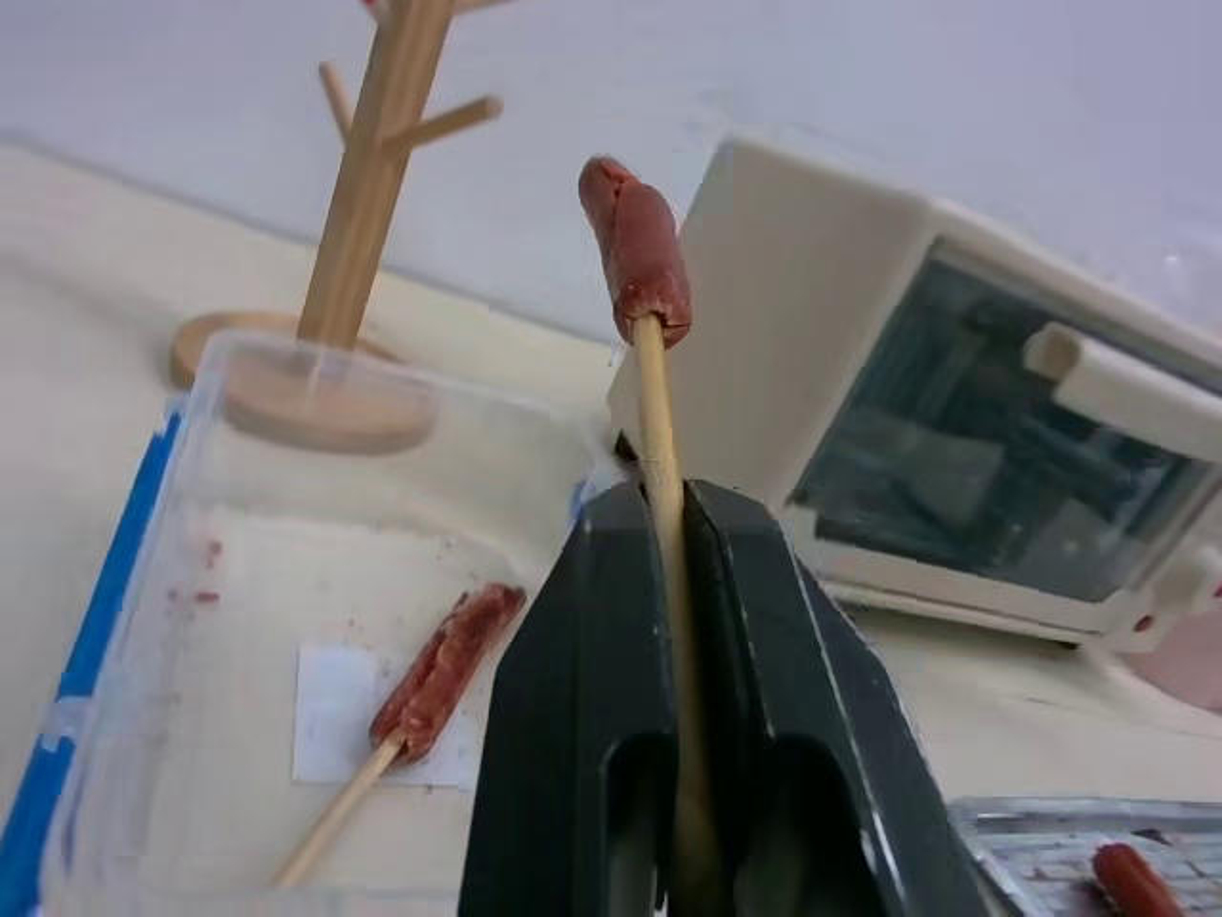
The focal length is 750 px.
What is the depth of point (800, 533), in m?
0.33
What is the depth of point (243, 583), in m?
0.25
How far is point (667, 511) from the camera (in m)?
0.09
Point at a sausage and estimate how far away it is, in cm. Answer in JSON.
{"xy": [631, 214], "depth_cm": 12.8}
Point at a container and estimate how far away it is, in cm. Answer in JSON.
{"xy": [281, 549], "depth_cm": 27.1}
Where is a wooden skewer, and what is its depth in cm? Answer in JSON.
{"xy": [485, 106], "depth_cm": 30.5}
